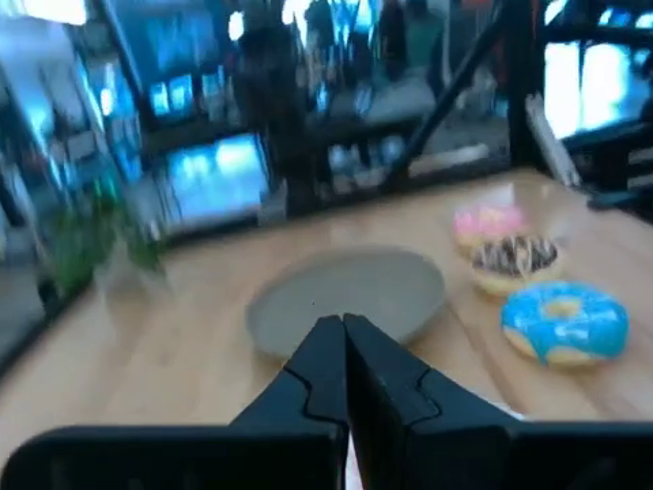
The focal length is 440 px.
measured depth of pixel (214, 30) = 111.1 centimetres.
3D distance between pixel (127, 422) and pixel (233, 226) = 40.6 centimetres.
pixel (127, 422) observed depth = 36.3 centimetres.
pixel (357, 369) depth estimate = 8.4 centimetres.
